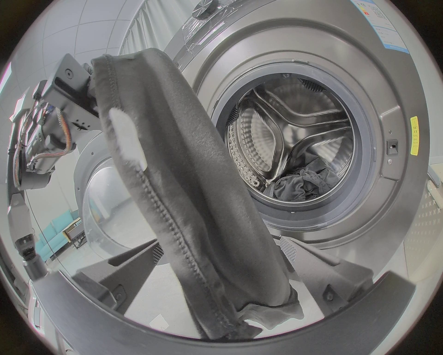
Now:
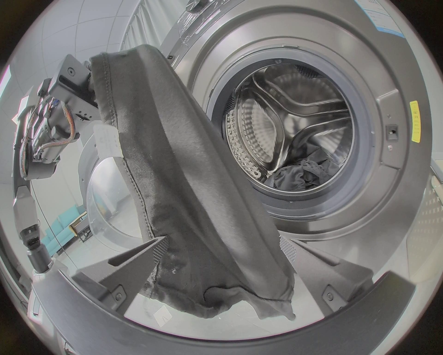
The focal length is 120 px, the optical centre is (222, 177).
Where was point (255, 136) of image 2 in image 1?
[254, 145]
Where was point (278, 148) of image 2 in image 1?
[277, 157]
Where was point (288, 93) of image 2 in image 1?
[288, 103]
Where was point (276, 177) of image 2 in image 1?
[276, 187]
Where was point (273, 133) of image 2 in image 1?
[272, 142]
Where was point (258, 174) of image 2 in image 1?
[257, 183]
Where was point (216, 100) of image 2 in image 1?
[221, 111]
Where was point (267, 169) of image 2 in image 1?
[265, 178]
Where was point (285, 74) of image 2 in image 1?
[285, 85]
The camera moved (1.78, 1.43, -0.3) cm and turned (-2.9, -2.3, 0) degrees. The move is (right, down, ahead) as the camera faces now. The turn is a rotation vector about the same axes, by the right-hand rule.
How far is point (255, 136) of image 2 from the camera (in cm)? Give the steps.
Same point in image 1: (254, 145)
Lens distortion: small
Without the rotation = (254, 145) rotated by (2.9, 2.3, 0) degrees = (260, 138)
Parallax in x = 260 - 255 = 5 px, too small to triangulate
Depth ≈ 52.4 cm
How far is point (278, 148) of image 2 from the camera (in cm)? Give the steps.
Same point in image 1: (277, 157)
Lens distortion: small
Without the rotation = (277, 157) rotated by (2.9, 2.3, 0) degrees = (284, 150)
Parallax in x = 284 - 278 = 6 px, too small to triangulate
Depth ≈ 47.1 cm
